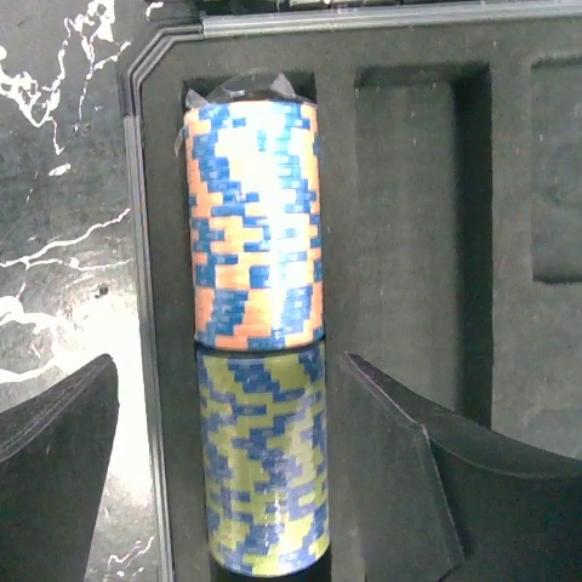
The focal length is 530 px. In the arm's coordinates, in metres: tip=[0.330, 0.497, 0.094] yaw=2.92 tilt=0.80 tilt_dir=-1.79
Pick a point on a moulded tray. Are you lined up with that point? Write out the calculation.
Moulded tray: pixel (534, 124)
Going straight down, the gripper lands at: (227, 363)
Offset right in the image ≈ 0.098 m
Offset up in the image ≈ 0.071 m
Image right, in the arm's axes = (cos(yaw), sin(yaw)) = (cos(2.92), sin(2.92)) = (-0.976, 0.220)
Image up, in the arm's axes = (-sin(yaw), cos(yaw)) = (-0.220, -0.976)
Move = offset right · image right + offset up · image up = 0.098 · (-0.976, 0.220) + 0.071 · (-0.220, -0.976) = (-0.111, -0.048) m
Goal = tip + move = (0.330, 0.497) + (-0.111, -0.048) = (0.219, 0.449) m
Distance to move = √((-0.111)² + (-0.048)²) = 0.121 m
Lined up (within 0.02 m)? 0.121 ≥ 0.02, so no
